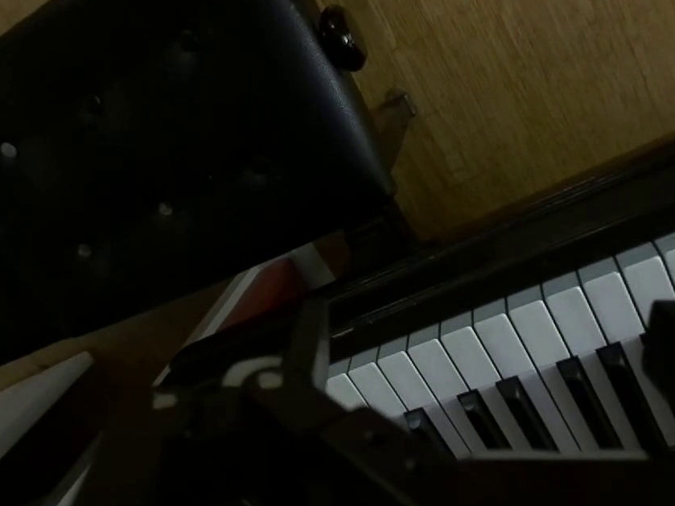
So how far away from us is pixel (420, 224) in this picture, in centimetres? 115.4 centimetres
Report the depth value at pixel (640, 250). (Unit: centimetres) 33.8 centimetres
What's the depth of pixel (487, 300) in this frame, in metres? 0.380 metres
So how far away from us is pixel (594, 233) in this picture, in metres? 0.349 metres
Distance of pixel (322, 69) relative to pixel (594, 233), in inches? 13.7 inches
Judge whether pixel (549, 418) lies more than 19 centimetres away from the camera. yes
